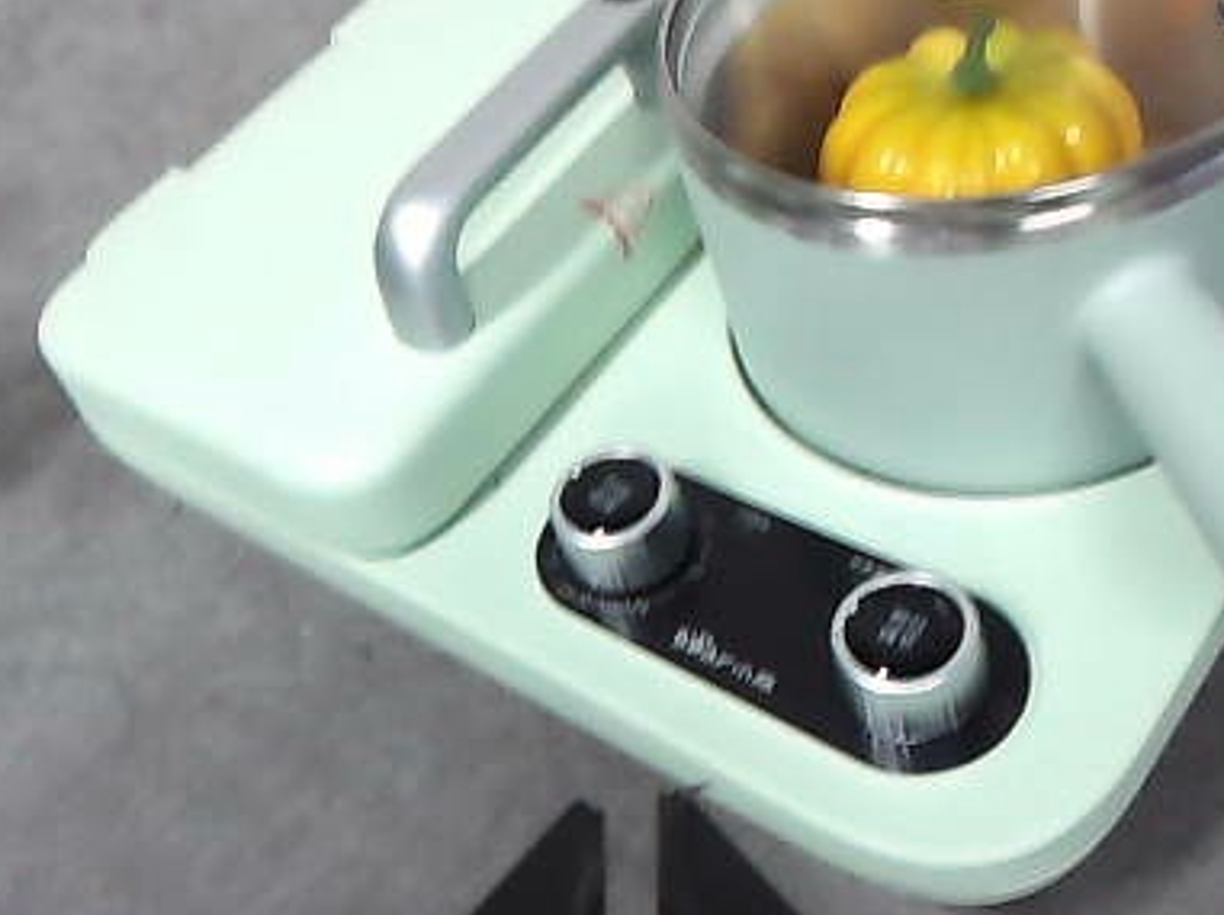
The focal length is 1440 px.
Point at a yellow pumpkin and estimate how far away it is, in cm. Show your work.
Pixel: (994, 107)
Endpoints: (834, 123), (1127, 90)
Apparent size = sqrt((1127 - 834)**2 + (123 - 90)**2) = 295 px
Actual size ~ 7.4 cm
Depth = focal length * actual size / apparent size = 1440 * 7.4 / 295 = 36.1 cm
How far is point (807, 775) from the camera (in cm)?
32.4
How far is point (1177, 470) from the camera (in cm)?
28.4
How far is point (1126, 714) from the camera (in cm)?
31.5
